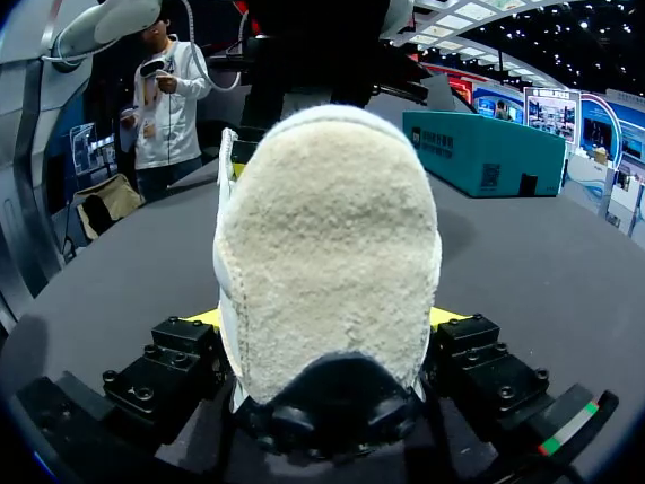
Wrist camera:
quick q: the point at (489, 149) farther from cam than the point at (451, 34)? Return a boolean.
False

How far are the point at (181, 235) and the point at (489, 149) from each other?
Roughly 47.6 cm.

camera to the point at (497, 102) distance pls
Depth: 441.9 cm.

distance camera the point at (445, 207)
Roughly 31.4 cm from the viewpoint.

